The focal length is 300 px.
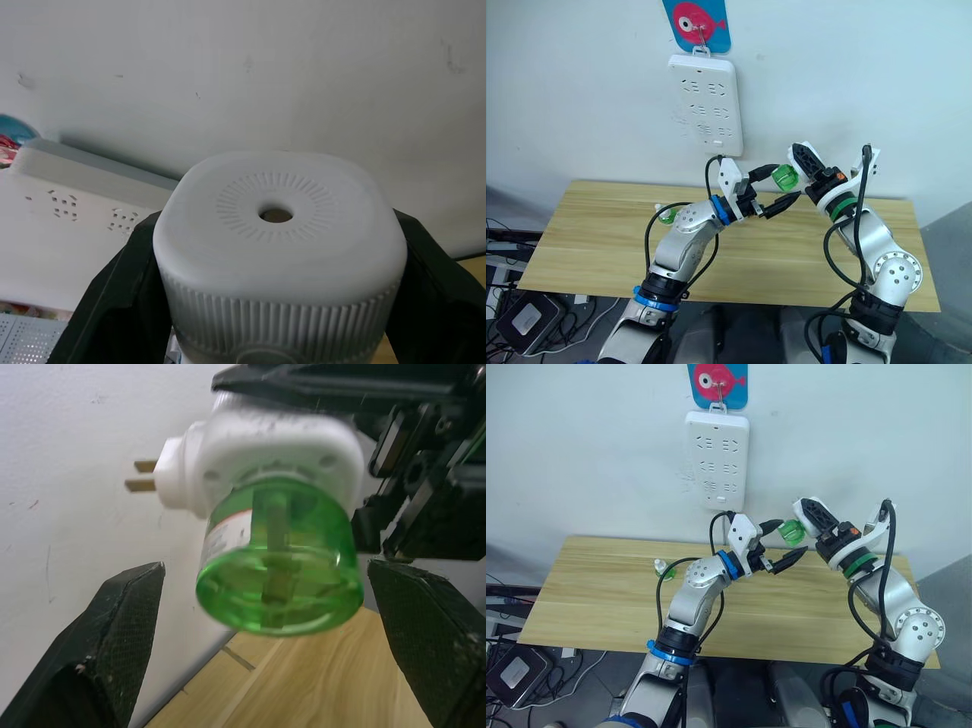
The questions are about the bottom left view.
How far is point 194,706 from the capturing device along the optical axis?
27.4 centimetres

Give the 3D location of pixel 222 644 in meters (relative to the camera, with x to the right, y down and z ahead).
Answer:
(-0.023, 0.115, 0.346)

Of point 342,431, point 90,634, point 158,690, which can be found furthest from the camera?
point 158,690

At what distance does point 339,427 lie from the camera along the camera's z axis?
0.277ft

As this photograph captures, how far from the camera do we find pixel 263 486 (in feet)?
0.275

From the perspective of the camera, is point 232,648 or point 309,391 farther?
point 232,648

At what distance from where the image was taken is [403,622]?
81 mm

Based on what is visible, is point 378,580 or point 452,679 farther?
point 378,580

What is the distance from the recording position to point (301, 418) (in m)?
0.084

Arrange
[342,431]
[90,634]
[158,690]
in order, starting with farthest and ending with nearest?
[158,690] → [342,431] → [90,634]

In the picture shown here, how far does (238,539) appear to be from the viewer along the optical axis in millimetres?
78

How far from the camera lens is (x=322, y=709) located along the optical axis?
286 millimetres

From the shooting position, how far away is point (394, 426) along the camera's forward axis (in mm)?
105

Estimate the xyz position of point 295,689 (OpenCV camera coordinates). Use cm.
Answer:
(5.4, 14.7, 30.3)

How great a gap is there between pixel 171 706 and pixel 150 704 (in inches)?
0.76

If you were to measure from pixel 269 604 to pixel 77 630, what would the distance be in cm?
4.8

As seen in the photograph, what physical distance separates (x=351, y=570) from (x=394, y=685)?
1.069 feet

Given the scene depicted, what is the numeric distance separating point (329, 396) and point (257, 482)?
0.030 meters

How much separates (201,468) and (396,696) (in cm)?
34.4

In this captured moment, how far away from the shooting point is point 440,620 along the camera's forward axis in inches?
2.59

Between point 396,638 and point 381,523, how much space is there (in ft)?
0.209

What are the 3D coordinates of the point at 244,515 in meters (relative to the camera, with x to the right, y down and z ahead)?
(0.000, -0.008, 0.081)

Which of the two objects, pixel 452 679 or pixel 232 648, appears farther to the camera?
pixel 232 648
